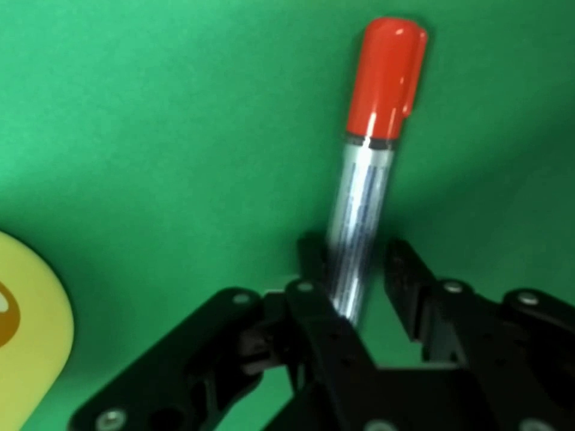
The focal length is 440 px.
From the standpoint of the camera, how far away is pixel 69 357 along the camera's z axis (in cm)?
19.4

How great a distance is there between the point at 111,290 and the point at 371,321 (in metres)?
0.109

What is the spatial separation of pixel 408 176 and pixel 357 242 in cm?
3.2

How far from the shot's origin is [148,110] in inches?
6.21

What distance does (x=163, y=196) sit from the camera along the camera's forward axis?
0.168 metres

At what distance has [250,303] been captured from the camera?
117 millimetres

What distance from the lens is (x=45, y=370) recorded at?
0.534 feet

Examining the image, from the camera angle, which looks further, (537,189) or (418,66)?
(537,189)

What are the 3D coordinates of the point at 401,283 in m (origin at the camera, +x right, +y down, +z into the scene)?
(0.039, 0.024, 0.154)

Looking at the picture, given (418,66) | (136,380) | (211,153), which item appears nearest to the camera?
(136,380)

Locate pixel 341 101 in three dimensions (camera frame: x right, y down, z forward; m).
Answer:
(0.019, -0.040, 0.155)

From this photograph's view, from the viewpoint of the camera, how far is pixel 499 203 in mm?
165

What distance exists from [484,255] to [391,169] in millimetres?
51

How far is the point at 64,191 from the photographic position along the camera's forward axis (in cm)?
16.9

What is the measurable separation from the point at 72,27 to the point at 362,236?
123mm

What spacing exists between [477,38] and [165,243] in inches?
5.29

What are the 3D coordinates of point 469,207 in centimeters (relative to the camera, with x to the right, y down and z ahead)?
(6.7, -0.3, 16.5)

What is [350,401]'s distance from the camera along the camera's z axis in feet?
0.248

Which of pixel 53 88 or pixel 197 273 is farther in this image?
pixel 197 273

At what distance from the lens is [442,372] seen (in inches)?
3.78

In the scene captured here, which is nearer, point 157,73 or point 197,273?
point 157,73

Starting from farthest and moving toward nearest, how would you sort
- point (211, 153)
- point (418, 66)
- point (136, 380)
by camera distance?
point (211, 153) → point (418, 66) → point (136, 380)
